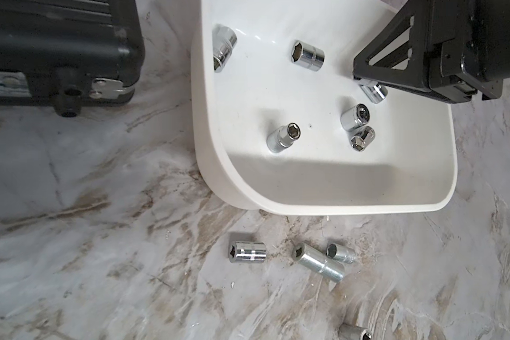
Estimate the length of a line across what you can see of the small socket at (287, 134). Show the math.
True size ~ 2.9 cm
Edge pixels: (268, 147), (299, 127)
Apparent size = sqrt((299 - 268)**2 + (147 - 127)**2) = 37 px
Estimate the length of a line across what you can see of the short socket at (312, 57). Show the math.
True size ~ 3.0 cm
Edge pixels: (292, 50), (323, 62)
Apparent size = sqrt((323 - 292)**2 + (62 - 50)**2) = 33 px
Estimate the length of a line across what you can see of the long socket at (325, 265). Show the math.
True size ~ 5.2 cm
Edge pixels: (293, 249), (344, 275)
Apparent size = sqrt((344 - 293)**2 + (275 - 249)**2) = 57 px
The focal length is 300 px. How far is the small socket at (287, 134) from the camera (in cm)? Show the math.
Distance from the camera = focal length * true size / apparent size = 300 * 2.9 / 37 = 23.5 cm
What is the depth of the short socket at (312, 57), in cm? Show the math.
Distance from the camera = focal length * true size / apparent size = 300 * 3.0 / 33 = 27.3 cm
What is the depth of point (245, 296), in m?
0.229
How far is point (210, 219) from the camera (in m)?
0.222
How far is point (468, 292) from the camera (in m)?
0.391
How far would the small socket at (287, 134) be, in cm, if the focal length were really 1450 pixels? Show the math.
Distance from the camera = focal length * true size / apparent size = 1450 * 2.9 / 37 = 113.6 cm
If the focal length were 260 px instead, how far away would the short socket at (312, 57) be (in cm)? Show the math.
Distance from the camera = focal length * true size / apparent size = 260 * 3.0 / 33 = 23.6 cm
